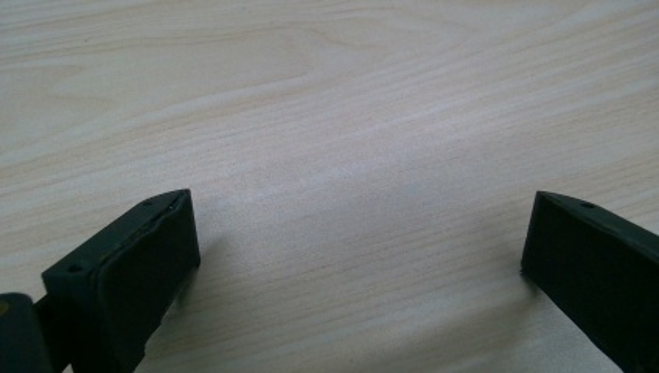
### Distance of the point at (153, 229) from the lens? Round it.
7 centimeters

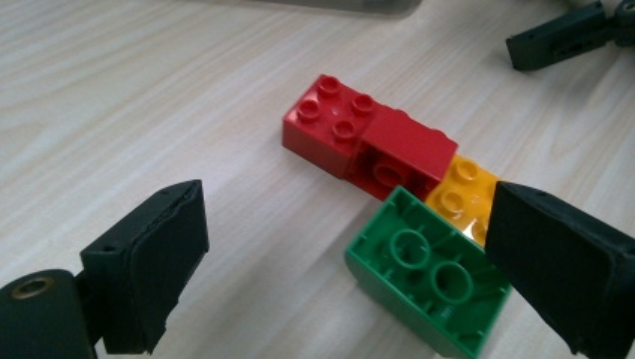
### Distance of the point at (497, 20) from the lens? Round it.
21 centimeters

